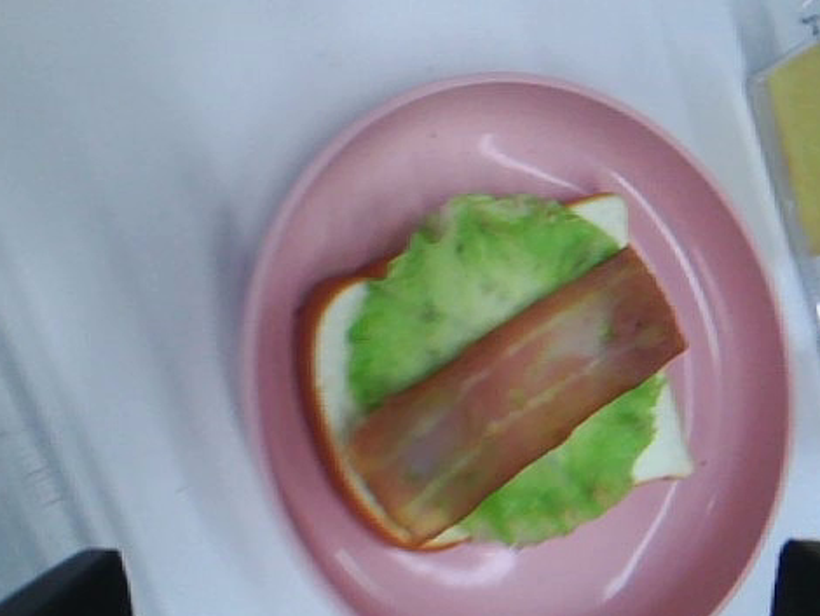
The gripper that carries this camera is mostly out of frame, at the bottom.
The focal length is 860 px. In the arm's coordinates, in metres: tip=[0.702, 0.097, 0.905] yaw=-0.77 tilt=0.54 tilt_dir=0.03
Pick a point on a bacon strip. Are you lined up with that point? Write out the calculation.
Bacon strip: pixel (444, 442)
Where the gripper would land: (237, 482)
Gap right in the image: about 0.057 m
Gap up in the image: about 0.014 m
Image right, in the arm's axes = (cos(yaw), sin(yaw)) = (cos(-0.77), sin(-0.77)) = (0.718, -0.696)
Image up, in the arm's axes = (-sin(yaw), cos(yaw)) = (0.696, 0.718)
Move = gap right * image right + gap up * image up = 0.057 * (0.718, -0.696) + 0.014 * (0.696, 0.718) = (0.051, -0.030) m
Goal = tip + move = (0.702, 0.097) + (0.051, -0.030) = (0.753, 0.067) m
Distance to move = sqrt(0.051^2 + (-0.030)^2) = 0.059 m
Lined up (within 0.02 m)? 0.059 >= 0.02, so no
